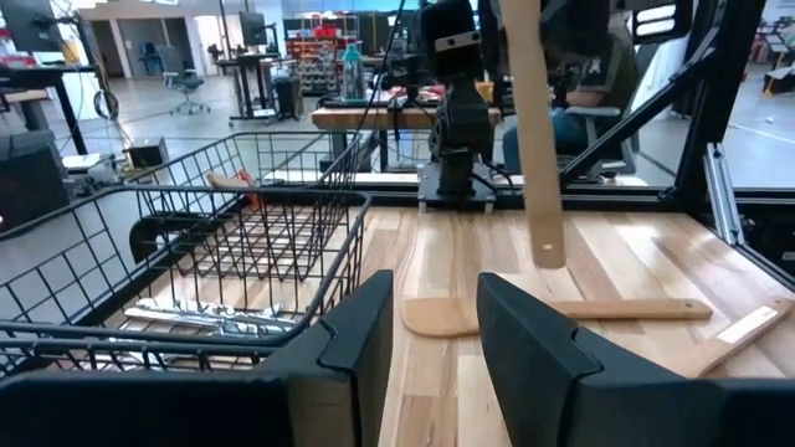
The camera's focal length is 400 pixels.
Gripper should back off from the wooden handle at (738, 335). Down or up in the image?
up
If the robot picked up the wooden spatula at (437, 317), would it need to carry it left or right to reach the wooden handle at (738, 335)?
right
